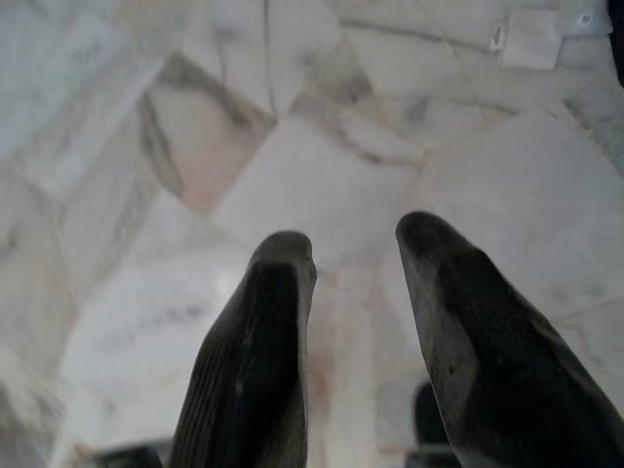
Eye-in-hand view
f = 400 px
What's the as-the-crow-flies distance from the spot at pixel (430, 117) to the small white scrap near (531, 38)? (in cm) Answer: Around 19.7 cm
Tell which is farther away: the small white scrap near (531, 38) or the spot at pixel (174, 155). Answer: The spot at pixel (174, 155)
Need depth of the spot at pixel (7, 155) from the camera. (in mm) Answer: Around 900 mm
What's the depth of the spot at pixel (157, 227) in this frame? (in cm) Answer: Around 75.6 cm
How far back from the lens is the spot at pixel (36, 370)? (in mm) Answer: Around 796 mm
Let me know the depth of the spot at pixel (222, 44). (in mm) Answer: Around 789 mm
